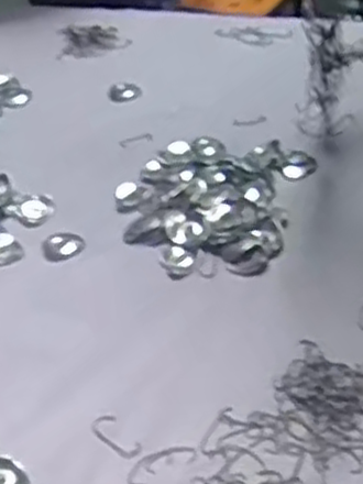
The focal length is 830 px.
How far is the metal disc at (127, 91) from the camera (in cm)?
94.8
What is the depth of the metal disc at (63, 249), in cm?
74.7
